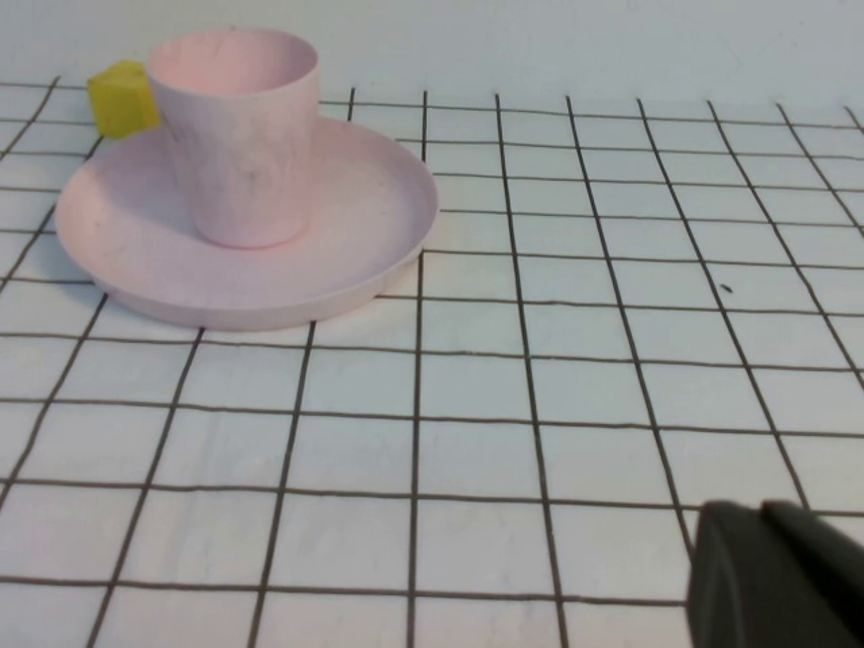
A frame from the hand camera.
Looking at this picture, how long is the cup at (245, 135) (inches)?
4 inches

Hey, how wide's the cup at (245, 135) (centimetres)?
6 centimetres

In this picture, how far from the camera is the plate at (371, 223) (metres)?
0.46 metres

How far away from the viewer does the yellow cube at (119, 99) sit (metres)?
0.50 metres

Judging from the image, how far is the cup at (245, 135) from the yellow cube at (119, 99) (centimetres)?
17 centimetres

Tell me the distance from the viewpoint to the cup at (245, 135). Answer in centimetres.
37 centimetres

